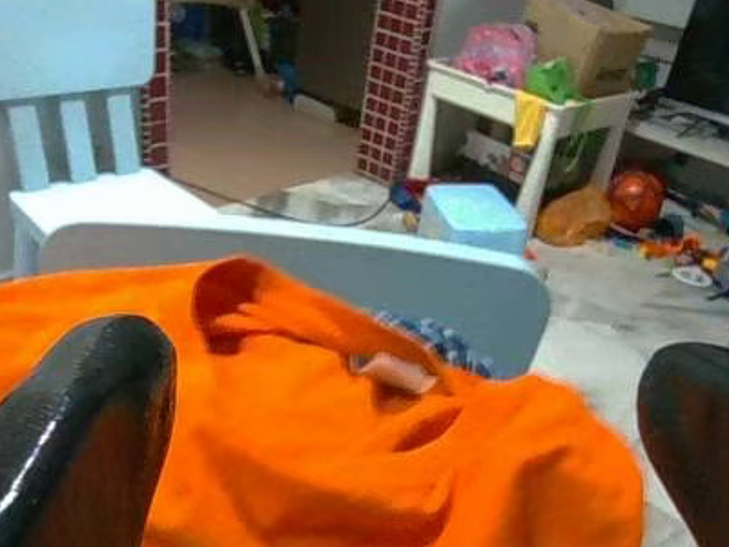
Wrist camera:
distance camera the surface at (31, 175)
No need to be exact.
~134 centimeters

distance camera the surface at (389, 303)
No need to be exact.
~53 centimeters

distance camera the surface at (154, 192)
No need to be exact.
~140 centimeters

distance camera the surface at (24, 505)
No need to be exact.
~6 centimeters

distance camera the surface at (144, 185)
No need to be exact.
~142 centimeters

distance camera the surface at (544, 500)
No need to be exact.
~26 centimeters

